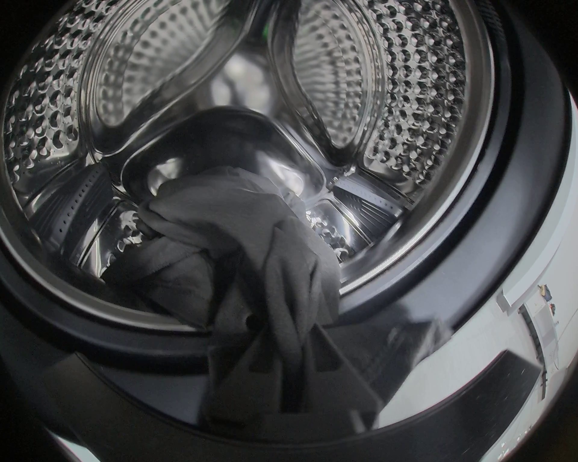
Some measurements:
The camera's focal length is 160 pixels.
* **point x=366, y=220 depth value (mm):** 236
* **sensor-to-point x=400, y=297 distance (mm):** 99
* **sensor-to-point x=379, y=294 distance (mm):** 105
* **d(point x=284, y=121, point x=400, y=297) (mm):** 261
